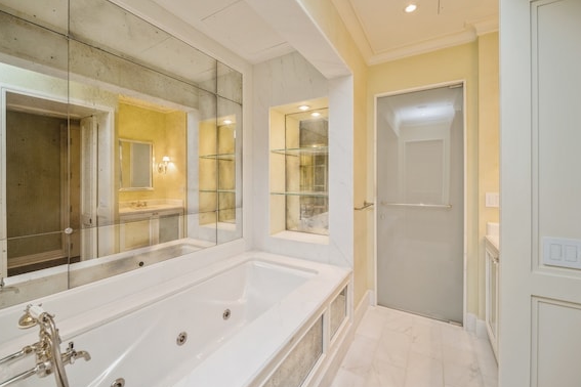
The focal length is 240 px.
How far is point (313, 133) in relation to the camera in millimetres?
2440

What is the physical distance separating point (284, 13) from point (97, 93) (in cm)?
115

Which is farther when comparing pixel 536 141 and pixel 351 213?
pixel 351 213

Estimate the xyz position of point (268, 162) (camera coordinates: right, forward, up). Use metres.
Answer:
(-0.21, 2.37, 0.32)

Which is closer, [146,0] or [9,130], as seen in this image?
[9,130]

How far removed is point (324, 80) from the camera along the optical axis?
6.92 ft

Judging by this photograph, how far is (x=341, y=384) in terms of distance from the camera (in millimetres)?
1627

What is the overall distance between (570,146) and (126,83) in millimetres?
2245

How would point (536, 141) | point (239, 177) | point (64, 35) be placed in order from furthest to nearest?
point (239, 177), point (64, 35), point (536, 141)

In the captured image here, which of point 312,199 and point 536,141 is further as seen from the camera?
point 312,199

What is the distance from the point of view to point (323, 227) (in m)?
2.42

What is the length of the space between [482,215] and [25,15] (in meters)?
3.15

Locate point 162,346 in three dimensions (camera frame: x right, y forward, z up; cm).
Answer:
(-77, 148, -92)

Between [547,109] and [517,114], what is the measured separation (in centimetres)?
9

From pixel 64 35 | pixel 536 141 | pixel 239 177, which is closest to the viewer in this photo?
pixel 536 141

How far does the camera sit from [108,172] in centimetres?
142

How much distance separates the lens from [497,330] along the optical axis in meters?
1.70

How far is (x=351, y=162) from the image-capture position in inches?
78.8

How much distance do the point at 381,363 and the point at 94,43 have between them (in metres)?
2.77

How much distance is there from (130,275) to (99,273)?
158mm

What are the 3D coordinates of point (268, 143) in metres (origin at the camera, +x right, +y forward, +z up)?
(-0.21, 2.36, 0.50)

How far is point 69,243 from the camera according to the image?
1.27m

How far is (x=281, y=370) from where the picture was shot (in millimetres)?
1119
